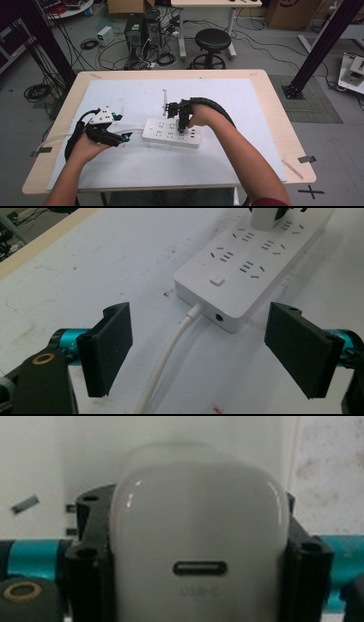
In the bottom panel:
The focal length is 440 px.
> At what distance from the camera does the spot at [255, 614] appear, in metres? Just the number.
0.091
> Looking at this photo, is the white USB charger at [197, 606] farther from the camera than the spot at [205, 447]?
no
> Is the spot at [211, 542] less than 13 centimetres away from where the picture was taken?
yes
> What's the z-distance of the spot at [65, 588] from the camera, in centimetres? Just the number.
8.6
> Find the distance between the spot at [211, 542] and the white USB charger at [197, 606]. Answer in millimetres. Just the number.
14
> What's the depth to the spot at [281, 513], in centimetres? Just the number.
8.8
